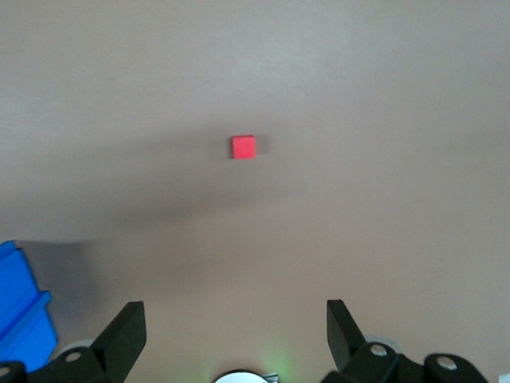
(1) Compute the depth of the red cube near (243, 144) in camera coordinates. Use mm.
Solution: Roughly 522 millimetres.
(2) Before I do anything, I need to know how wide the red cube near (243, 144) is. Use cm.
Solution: Roughly 3.9 centimetres.
